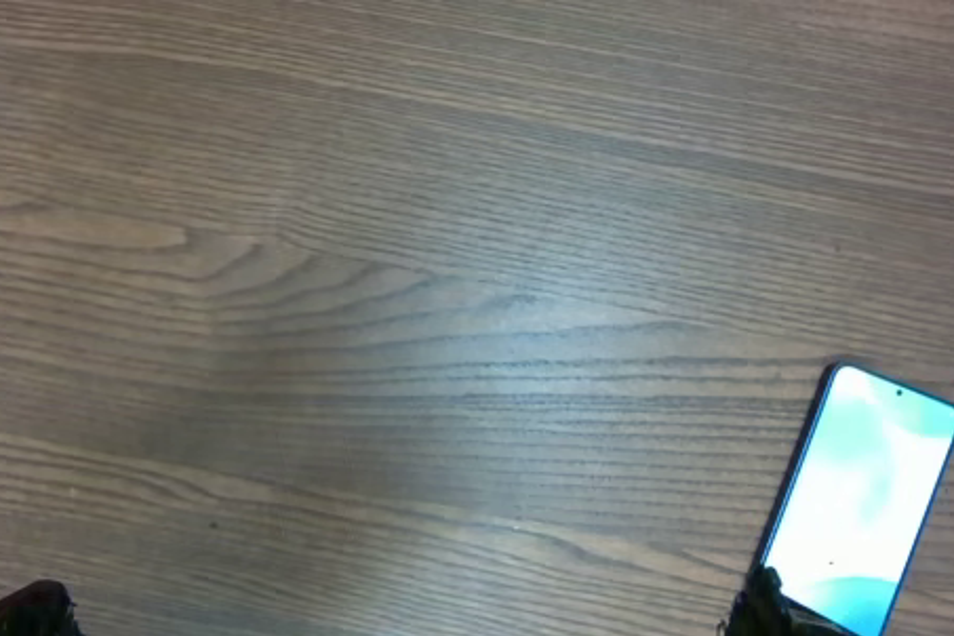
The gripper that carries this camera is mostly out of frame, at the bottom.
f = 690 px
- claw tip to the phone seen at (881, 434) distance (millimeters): 366
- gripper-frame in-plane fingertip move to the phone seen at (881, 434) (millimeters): right by 251, down by 113
